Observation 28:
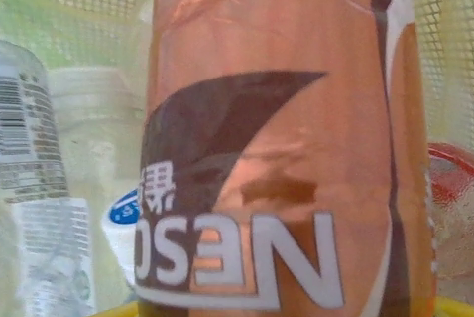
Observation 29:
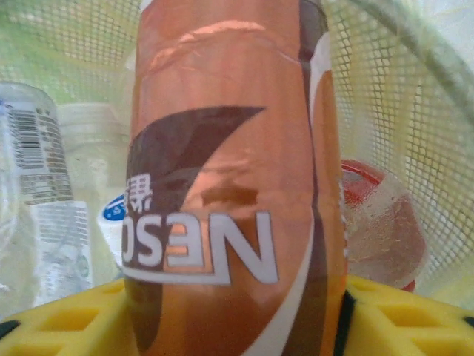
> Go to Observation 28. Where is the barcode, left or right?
Left
